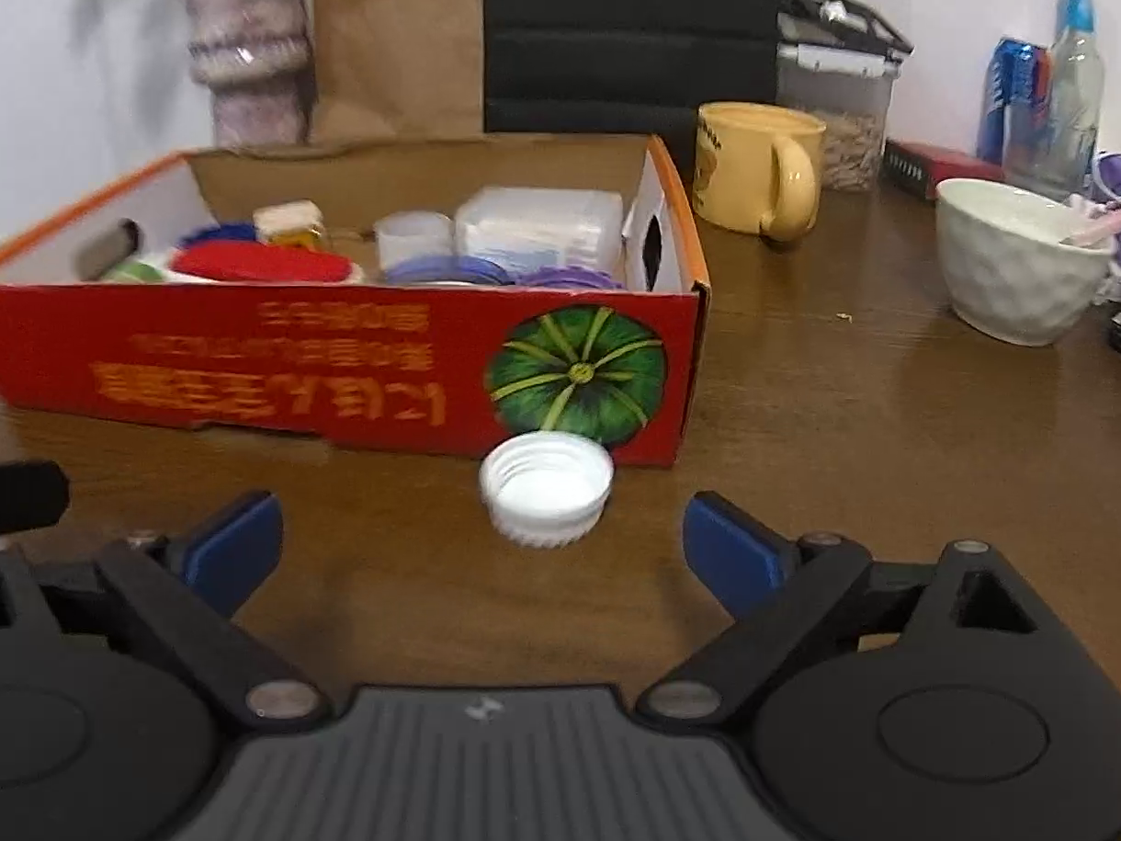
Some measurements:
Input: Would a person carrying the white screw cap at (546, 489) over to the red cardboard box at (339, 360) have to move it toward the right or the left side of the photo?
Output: left
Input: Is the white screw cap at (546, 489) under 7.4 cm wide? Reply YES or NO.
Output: YES
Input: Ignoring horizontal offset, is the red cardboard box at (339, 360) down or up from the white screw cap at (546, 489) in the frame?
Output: up
